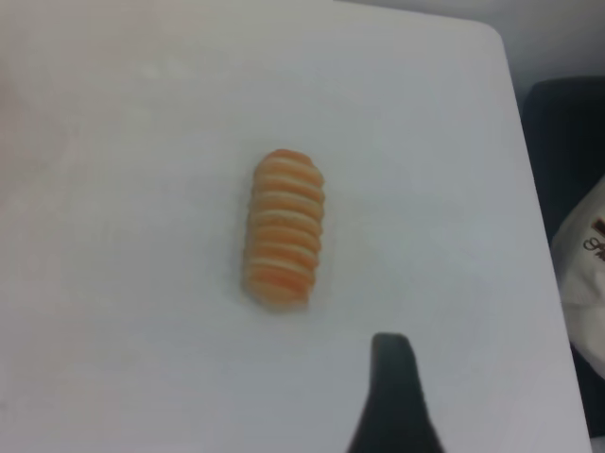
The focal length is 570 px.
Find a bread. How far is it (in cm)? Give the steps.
Pixel: (286, 205)
Endpoints: (247, 224), (321, 233)
Apparent size = sqrt((321 - 247)^2 + (233 - 224)^2) = 75 px
True size: about 6.0 cm
Depth = focal length * true size / apparent size = 570 * 6.0 / 75 = 45.6 cm
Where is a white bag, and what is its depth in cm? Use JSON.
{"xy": [579, 243], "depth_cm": 65.0}
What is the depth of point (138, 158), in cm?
51.8
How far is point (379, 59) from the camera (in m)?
0.630
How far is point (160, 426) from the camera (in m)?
0.407
